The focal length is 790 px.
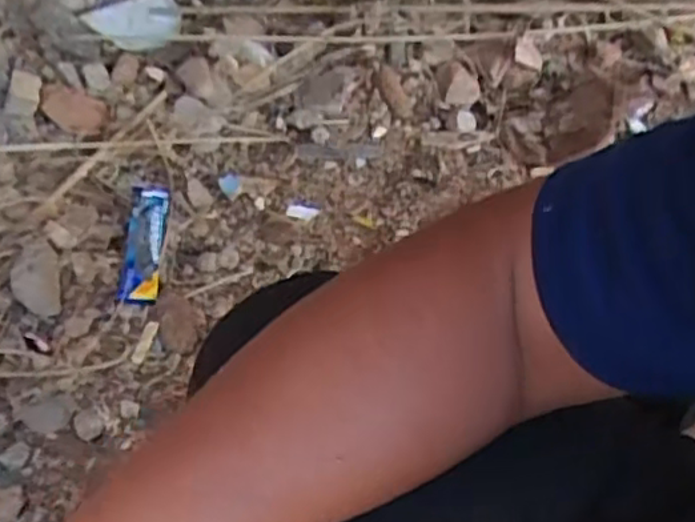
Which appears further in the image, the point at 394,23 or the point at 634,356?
the point at 394,23

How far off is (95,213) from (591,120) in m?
0.707

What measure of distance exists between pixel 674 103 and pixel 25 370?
3.209 ft

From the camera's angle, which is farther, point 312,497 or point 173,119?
point 173,119

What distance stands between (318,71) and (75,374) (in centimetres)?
61.9

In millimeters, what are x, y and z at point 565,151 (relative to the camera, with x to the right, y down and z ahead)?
(317, -160, 1150)

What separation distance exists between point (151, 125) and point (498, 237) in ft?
2.947

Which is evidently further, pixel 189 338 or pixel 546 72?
pixel 546 72

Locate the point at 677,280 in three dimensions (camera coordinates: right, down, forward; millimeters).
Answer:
(119, 7, 283)

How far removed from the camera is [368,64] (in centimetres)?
125.1

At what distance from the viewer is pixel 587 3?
1.295 metres

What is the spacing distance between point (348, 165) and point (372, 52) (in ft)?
0.790

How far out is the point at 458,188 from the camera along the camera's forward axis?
1110mm

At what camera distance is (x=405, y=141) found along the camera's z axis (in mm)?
1164

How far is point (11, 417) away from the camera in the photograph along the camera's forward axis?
0.858m

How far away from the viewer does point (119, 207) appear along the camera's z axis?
106.2 cm

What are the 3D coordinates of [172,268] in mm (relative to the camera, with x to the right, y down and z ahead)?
(-220, 9, 1003)

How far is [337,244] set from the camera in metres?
1.045

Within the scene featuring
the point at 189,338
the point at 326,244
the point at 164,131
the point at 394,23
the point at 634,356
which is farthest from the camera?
the point at 394,23

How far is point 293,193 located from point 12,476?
49.5 centimetres

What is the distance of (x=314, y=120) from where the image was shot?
1190 mm

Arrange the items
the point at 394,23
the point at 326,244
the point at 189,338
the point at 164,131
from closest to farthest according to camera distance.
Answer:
the point at 189,338
the point at 326,244
the point at 164,131
the point at 394,23

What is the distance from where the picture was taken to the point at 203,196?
3.576ft
